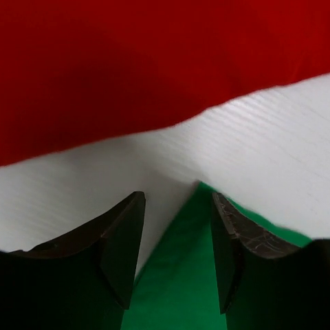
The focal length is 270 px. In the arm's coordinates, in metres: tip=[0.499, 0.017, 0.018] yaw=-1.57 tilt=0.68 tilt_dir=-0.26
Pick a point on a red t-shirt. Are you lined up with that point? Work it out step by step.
Red t-shirt: pixel (144, 62)
Spot straight below the gripper: (175, 195)
Offset right in the image: about -0.017 m
Offset up in the image: about 0.065 m
Image right, in the arm's axes = (cos(yaw), sin(yaw)) = (cos(-1.57), sin(-1.57)) = (0.001, -1.000)
Image up, in the arm's axes = (-sin(yaw), cos(yaw)) = (1.000, 0.001)
Move = offset right * image right + offset up * image up = -0.017 * (0.001, -1.000) + 0.065 * (1.000, 0.001) = (0.065, 0.017) m
Target = tip + move = (0.499, 0.017) + (0.065, 0.017) = (0.564, 0.034) m
Length of the move = sqrt(0.065^2 + 0.017^2) = 0.067 m
Lined up (within 0.02 m)? 0.067 >= 0.02, so no
